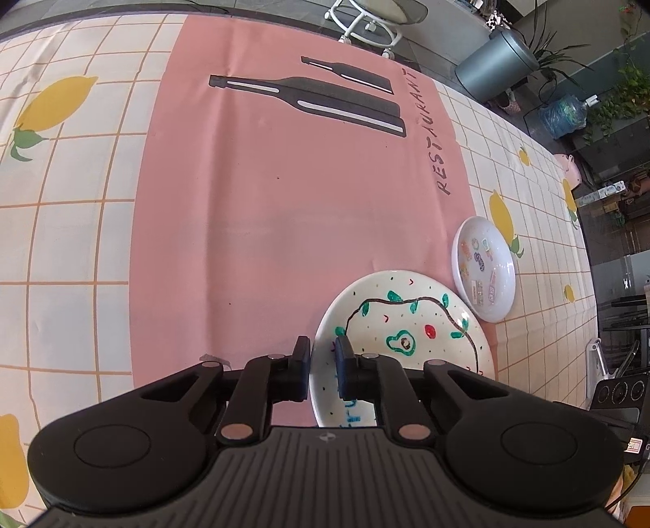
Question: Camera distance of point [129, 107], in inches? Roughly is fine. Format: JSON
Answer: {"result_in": 6}

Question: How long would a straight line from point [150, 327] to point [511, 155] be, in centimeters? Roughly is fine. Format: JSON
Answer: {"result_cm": 47}

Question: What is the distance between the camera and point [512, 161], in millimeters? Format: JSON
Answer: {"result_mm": 355}

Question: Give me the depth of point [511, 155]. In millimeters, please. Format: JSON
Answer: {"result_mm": 360}

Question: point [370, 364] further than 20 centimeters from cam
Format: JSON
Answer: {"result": false}

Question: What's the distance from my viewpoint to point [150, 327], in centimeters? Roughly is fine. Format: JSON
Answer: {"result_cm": 14}

